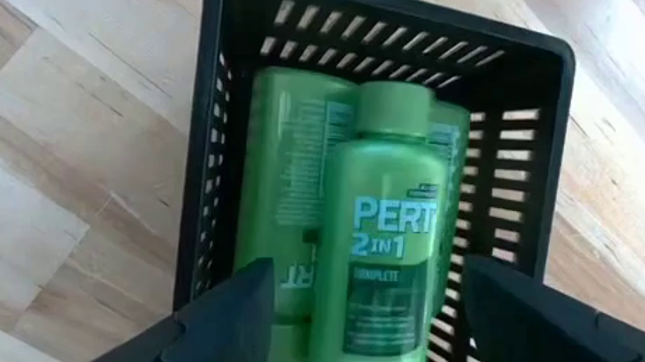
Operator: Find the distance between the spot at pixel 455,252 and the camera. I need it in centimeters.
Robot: The depth is 17.7 centimeters.
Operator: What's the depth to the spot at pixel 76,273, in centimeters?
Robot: 15.4 centimeters, roughly.
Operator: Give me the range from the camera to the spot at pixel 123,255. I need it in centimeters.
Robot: Estimated at 15.9 centimeters.
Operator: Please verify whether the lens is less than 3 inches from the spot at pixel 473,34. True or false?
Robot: False.
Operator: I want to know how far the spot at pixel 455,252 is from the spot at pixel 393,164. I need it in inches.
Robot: roughly 2.5 inches
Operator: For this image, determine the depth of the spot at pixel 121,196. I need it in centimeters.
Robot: The camera is 15.7 centimeters from the spot at pixel 121,196.
